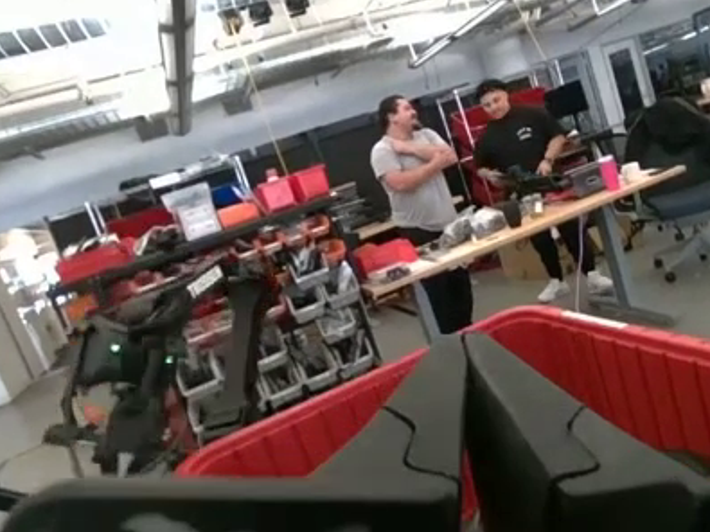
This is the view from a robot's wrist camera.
Q: How far apart are point 239,203 and point 315,177 in real space, point to point?
(1) 0.24m (2) 0.34m
A: 2
Q: Distance of the bench at 541,218 from the lens?
(1) 4.43m (2) 2.78m
A: 2
Q: So how far away from us is point 88,27 in this picture?
(1) 3.73m (2) 2.26m
A: 1
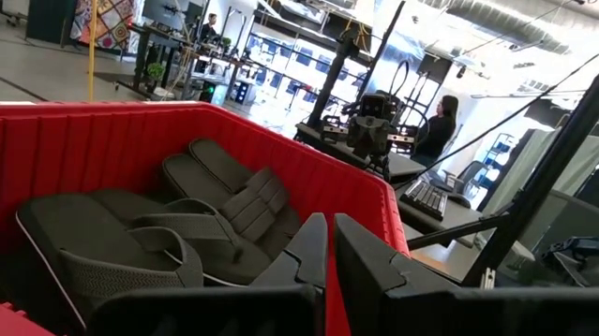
Q: How far apart are point 214,136 and point 373,179 in real space, point to point?
(1) 0.25m (2) 0.50m (3) 0.35m
A: 3
Q: Distance of point 373,179 from the lens?
(1) 0.60m (2) 1.06m (3) 1.86m (4) 0.34m
A: 1
Q: So how far away from us is point 214,136 in this picture?
(1) 0.66m (2) 0.34m
A: 1
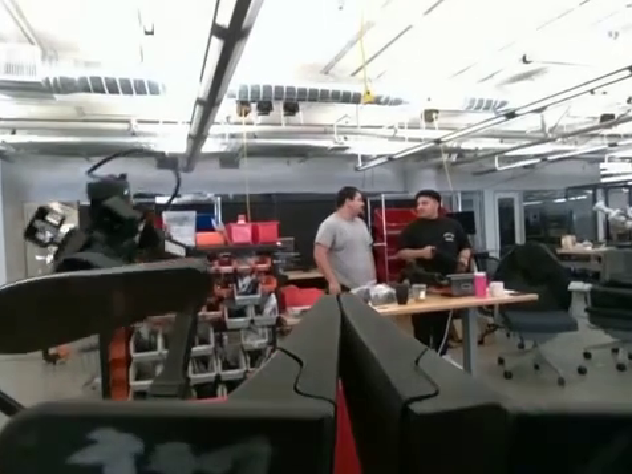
Q: How far apart are the table at 436,303 and point 556,391 in real space, point to point?
(1) 3.56m (2) 2.53m (3) 1.27m (4) 1.79m
A: 3
Q: Distance of the table at 436,303 from the lens?
(1) 2.85m (2) 1.33m
A: 1
Q: So how far away from us is point 521,191 in this picture?
(1) 5.44m (2) 11.63m
A: 1
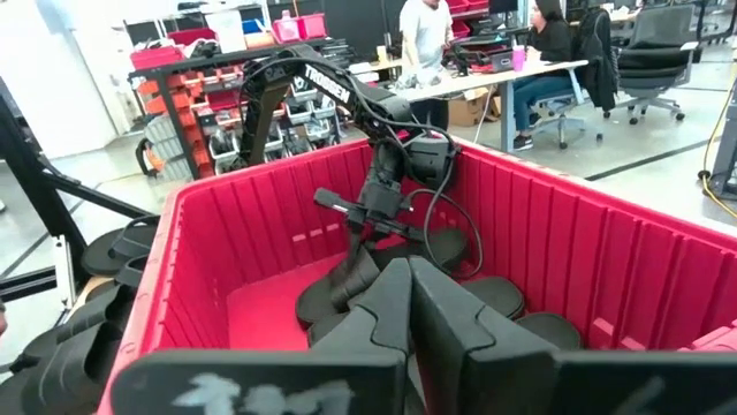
Q: How far apart are point 260,205 and point 614,296 in real space, point to point?
(1) 0.48m (2) 0.27m
A: 1
Q: Distance of point 614,296 from the lens?
(1) 0.21m (2) 0.34m
A: 2
Q: So how far away from us is point 495,58 in this picture?
(1) 6.05m (2) 2.86m
A: 2
